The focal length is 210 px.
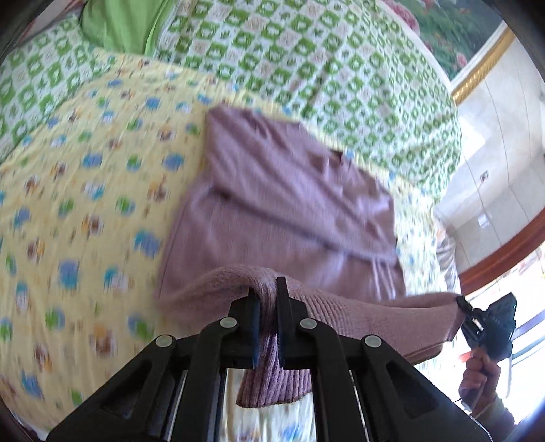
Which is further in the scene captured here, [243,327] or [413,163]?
[413,163]

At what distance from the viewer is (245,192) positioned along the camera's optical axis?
309 mm

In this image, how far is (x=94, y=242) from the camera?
188 mm

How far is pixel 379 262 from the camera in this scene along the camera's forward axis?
405 mm

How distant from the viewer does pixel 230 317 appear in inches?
3.23

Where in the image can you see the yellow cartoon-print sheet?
(85, 204)

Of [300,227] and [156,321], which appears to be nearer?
[156,321]

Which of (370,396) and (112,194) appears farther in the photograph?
(112,194)

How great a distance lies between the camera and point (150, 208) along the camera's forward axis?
0.244 m

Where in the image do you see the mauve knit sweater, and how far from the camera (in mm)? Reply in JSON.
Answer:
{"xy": [283, 204], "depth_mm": 337}

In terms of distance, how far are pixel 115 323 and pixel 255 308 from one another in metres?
0.179

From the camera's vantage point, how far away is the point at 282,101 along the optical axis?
1.544 ft

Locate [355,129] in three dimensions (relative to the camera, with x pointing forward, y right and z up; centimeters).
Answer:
(53.0, 25.3, 29.3)

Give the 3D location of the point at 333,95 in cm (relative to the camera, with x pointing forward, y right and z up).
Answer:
(44.5, 16.9, 34.7)

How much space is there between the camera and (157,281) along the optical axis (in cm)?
20.7

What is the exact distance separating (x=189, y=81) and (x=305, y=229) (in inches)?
16.12

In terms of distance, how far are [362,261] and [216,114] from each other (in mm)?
395

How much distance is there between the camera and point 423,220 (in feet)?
2.288

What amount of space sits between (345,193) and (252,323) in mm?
422
